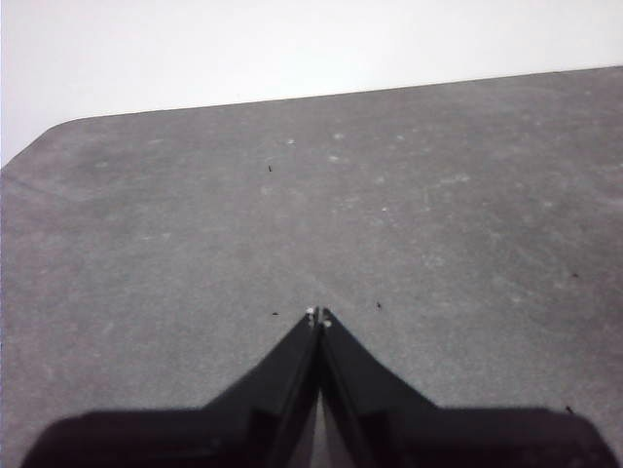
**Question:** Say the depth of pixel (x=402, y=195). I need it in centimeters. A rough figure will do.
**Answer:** 44 cm

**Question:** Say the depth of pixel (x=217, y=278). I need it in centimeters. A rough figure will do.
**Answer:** 35 cm

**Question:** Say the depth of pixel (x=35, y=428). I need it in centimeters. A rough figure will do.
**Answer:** 25 cm

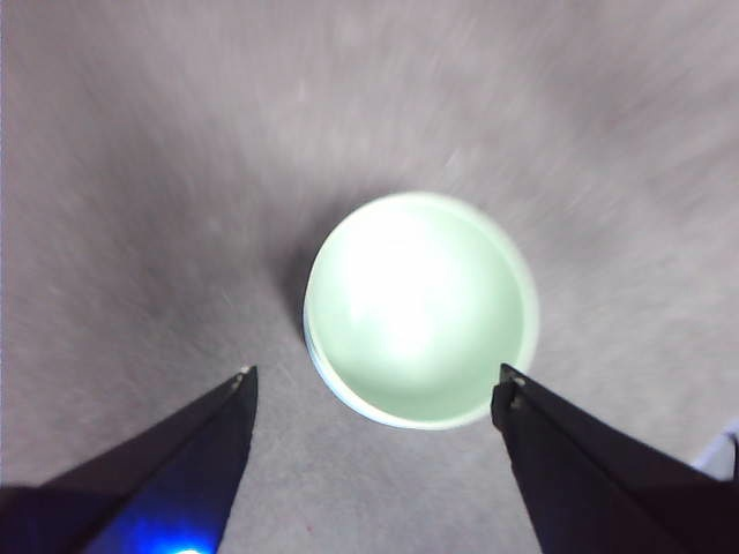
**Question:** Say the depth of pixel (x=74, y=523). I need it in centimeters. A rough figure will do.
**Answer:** 6 cm

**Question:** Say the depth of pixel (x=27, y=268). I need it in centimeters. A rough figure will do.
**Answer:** 35 cm

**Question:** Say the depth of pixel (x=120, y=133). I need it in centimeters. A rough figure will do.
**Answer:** 38 cm

